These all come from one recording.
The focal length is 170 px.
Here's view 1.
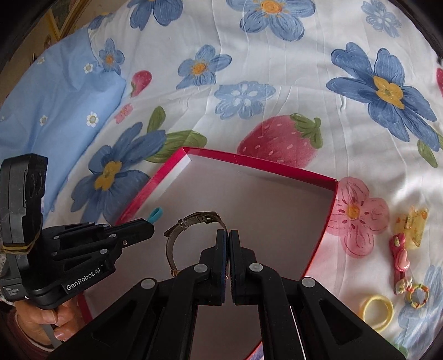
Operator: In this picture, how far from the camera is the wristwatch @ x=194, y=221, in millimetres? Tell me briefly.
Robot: I'd say 147 millimetres.
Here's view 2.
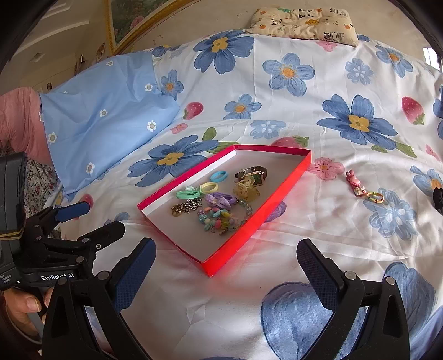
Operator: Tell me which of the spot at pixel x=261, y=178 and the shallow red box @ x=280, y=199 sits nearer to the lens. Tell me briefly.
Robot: The shallow red box @ x=280, y=199 is the nearer one.
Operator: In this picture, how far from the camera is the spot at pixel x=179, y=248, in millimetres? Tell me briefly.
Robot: Approximately 174 millimetres.
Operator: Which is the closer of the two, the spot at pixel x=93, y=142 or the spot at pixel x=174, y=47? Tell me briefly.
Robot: The spot at pixel x=93, y=142 is closer to the camera.
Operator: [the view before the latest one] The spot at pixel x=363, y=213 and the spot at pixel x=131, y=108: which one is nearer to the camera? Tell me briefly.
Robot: The spot at pixel x=363, y=213 is nearer.
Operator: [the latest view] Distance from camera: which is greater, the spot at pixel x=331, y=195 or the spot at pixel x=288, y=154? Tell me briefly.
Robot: The spot at pixel x=288, y=154 is the farther one.
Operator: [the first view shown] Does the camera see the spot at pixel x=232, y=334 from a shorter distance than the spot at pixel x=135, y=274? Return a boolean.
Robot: true
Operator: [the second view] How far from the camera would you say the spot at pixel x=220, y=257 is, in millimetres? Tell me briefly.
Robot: I'd say 163 millimetres.
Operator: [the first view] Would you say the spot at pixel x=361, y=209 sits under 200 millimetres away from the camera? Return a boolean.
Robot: true
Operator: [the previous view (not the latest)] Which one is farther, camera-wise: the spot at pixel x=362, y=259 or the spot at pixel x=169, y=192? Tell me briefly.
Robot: The spot at pixel x=169, y=192 is the farther one.
